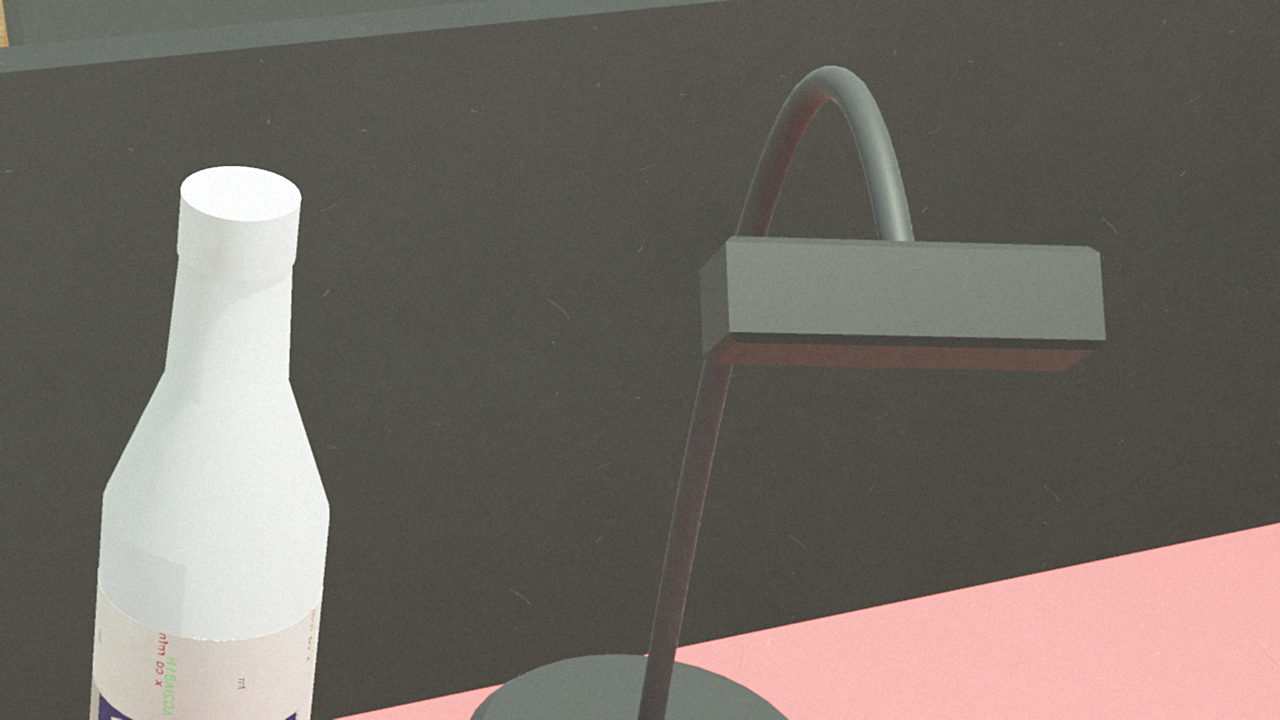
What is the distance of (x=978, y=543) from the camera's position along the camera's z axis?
58.92 inches

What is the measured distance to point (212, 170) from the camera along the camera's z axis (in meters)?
0.846

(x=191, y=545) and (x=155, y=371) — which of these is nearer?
(x=191, y=545)

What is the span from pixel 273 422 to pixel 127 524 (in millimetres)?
47

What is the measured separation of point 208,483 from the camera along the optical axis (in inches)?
33.53

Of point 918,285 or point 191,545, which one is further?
point 191,545

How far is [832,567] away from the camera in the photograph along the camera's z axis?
1457mm

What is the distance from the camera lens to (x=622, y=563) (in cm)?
139.3

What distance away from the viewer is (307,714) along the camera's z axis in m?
0.908

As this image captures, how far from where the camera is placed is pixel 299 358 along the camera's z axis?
125.7 centimetres

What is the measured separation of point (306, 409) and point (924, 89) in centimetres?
28.6

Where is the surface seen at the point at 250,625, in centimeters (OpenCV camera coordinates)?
(-10.2, 7.0, 86.8)

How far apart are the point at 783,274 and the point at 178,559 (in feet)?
0.646

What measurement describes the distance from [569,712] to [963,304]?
30.9 cm

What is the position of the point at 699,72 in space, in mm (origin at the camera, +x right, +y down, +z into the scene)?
(23, -112, 1285)

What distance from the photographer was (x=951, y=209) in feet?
4.551

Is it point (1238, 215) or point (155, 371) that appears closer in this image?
point (155, 371)

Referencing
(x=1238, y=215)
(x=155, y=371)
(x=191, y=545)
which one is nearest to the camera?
(x=191, y=545)

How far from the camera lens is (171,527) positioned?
855 mm

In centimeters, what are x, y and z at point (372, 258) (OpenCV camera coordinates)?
(-10.1, -3.8, 125.1)

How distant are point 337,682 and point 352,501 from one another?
3.43 inches

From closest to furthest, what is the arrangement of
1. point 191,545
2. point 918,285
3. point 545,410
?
point 918,285, point 191,545, point 545,410

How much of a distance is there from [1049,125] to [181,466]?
625 mm
